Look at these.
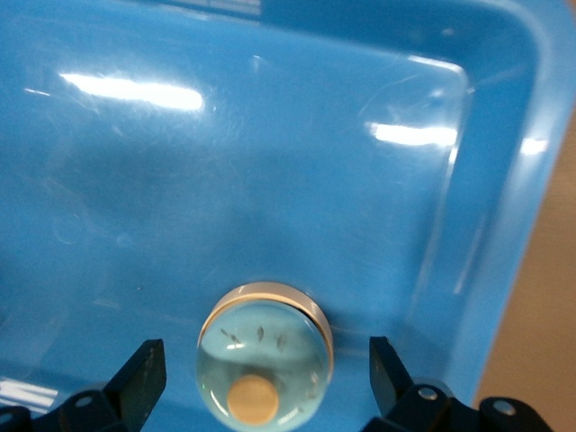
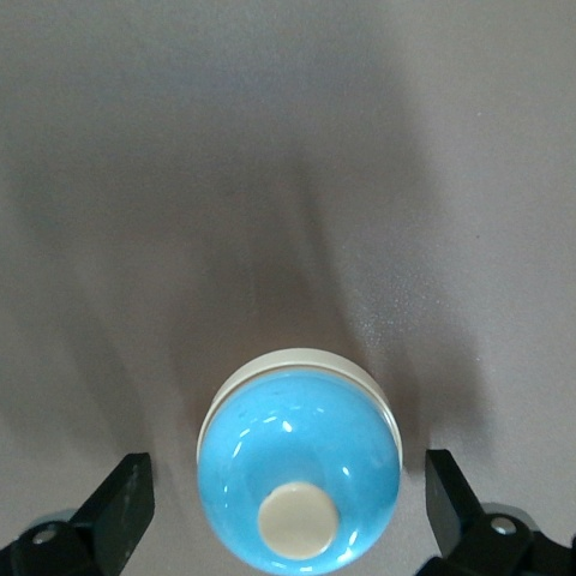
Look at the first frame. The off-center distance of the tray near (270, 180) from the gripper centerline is 0.002 m to the right.
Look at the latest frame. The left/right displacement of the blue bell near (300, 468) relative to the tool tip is 0.006 m to the right.
